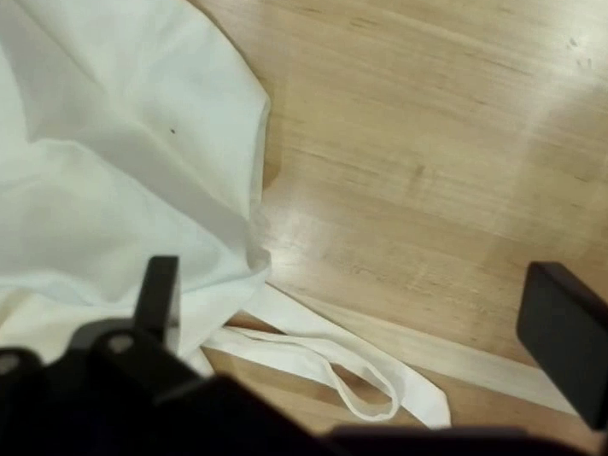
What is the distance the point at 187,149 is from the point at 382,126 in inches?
4.08

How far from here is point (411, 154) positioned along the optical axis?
0.343 m

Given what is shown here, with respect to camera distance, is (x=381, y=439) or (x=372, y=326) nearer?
(x=381, y=439)

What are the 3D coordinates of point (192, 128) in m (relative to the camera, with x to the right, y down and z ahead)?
(-0.056, -0.050, 0.310)

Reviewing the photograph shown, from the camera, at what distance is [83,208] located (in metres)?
0.278

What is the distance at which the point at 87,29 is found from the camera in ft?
1.016

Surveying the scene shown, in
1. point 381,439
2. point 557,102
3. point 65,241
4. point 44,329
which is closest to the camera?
point 381,439

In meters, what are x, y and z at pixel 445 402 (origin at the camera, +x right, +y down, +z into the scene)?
(0.090, 0.113, 0.420)

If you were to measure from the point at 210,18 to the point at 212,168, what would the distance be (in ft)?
0.249

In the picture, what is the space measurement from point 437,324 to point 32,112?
0.264 m

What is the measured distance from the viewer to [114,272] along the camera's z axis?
25.6 centimetres

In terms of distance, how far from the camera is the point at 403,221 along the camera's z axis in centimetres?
36.3

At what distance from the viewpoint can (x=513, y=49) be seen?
315 millimetres

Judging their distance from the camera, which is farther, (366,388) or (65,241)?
(366,388)

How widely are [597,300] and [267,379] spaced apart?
31.4 centimetres

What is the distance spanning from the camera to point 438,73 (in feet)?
1.054

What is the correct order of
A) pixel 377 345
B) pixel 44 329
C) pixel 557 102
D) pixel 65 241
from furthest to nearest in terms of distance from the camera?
pixel 377 345 → pixel 557 102 → pixel 44 329 → pixel 65 241

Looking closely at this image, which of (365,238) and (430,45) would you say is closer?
(430,45)

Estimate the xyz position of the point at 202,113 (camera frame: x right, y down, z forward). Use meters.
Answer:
(-0.051, -0.058, 0.309)

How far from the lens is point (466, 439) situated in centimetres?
9.7

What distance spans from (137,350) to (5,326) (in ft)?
0.719

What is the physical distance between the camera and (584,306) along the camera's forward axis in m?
0.141
